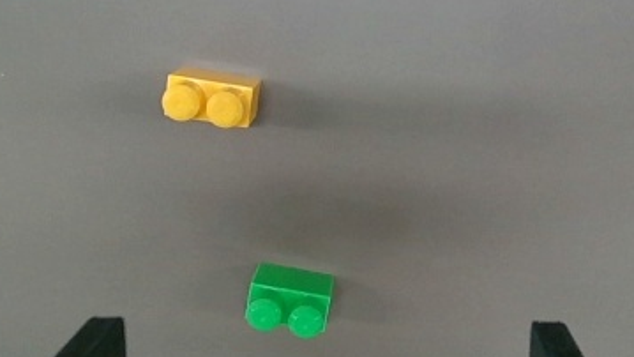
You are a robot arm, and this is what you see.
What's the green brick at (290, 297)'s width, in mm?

65 mm

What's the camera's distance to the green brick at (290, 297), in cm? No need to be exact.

53 cm

